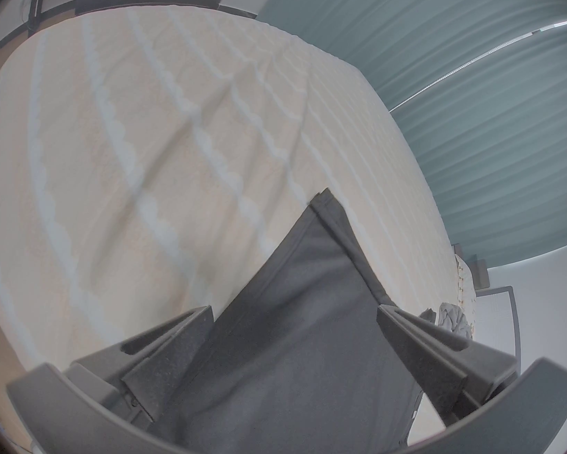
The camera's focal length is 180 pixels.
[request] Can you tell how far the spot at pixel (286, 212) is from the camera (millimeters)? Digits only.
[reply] 193
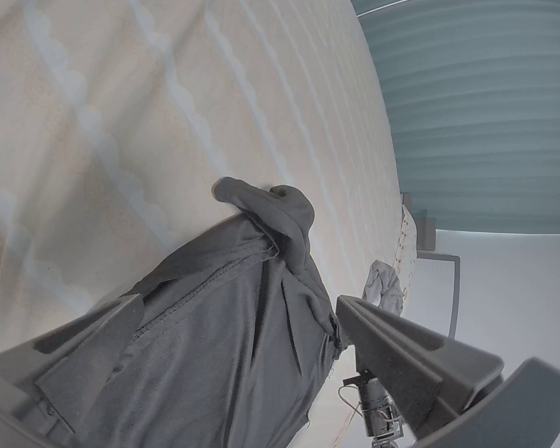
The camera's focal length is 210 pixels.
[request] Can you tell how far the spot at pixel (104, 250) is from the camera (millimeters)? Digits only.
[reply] 104
